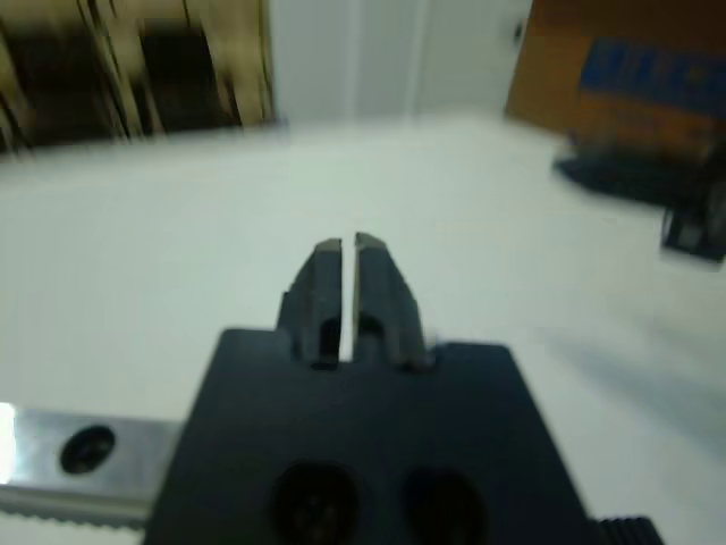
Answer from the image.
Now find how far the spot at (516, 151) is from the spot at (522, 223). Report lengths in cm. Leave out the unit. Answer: 30.0
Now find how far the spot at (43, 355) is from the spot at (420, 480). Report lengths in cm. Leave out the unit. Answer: 27.6
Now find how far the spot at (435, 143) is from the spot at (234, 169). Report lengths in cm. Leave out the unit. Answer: 37.7
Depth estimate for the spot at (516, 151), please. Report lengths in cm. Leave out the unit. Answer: 62.2
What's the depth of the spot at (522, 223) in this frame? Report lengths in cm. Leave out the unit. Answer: 39.8
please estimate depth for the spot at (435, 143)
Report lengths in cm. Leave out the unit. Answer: 63.6
